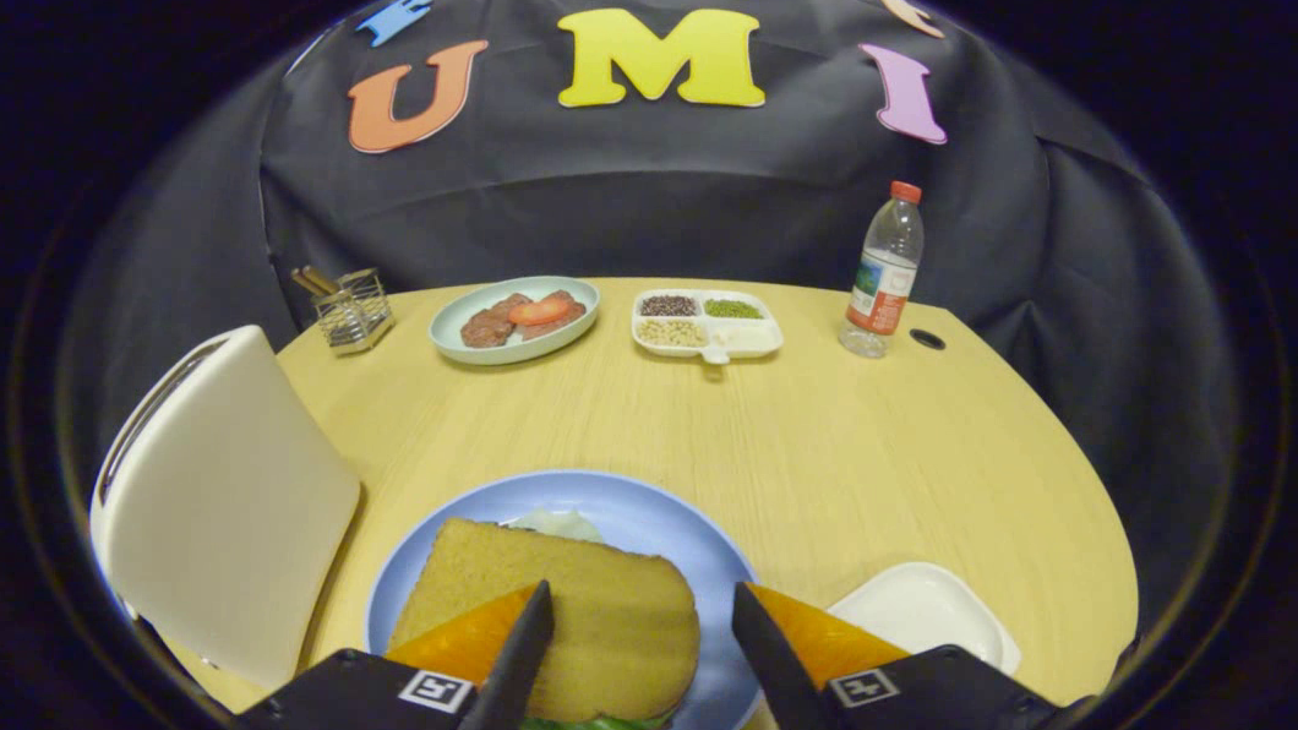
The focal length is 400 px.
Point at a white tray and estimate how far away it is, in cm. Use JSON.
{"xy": [742, 337], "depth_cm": 40.0}
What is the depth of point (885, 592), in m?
0.175
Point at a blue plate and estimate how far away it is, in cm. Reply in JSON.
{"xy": [649, 523], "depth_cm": 21.2}
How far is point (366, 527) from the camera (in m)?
0.214
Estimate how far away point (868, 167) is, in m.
0.495
